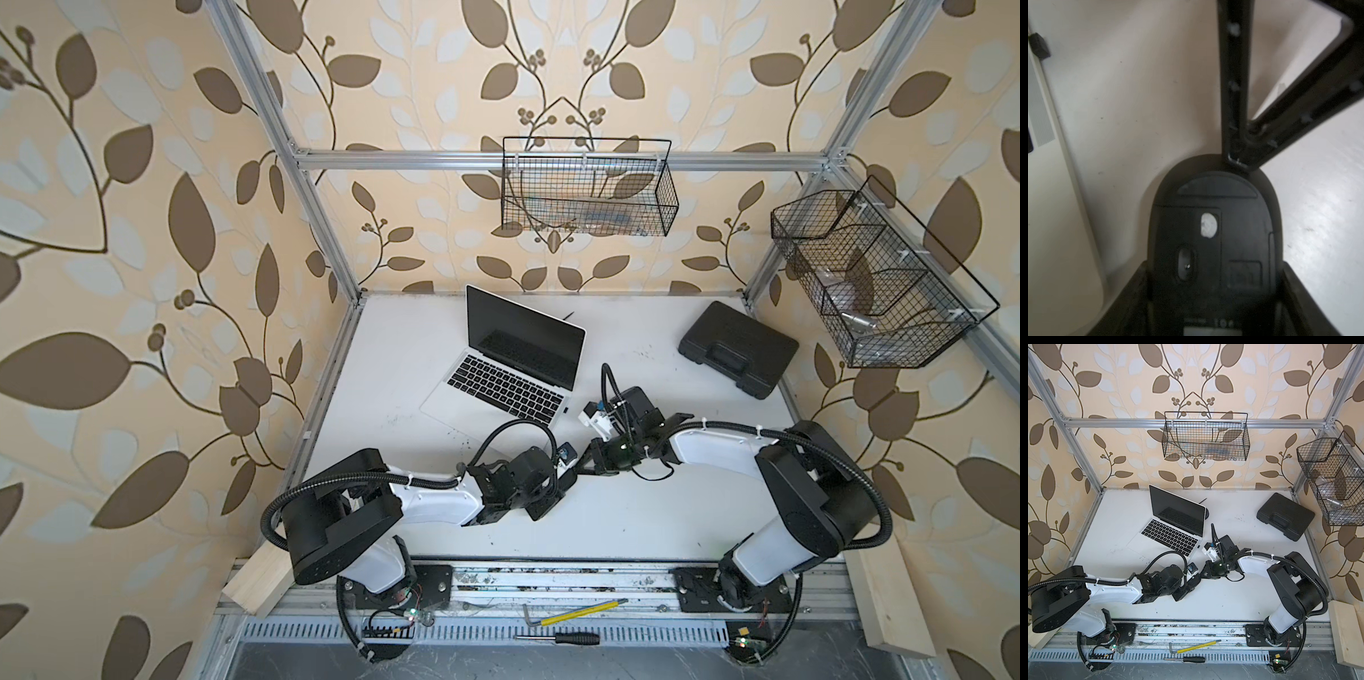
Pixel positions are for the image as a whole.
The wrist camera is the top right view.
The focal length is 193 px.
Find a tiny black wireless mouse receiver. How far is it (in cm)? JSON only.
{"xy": [1039, 45], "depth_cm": 13.4}
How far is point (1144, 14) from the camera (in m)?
0.142
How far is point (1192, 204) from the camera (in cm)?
9.1
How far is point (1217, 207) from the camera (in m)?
0.090
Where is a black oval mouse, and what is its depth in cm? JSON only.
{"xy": [1214, 231], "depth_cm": 8.9}
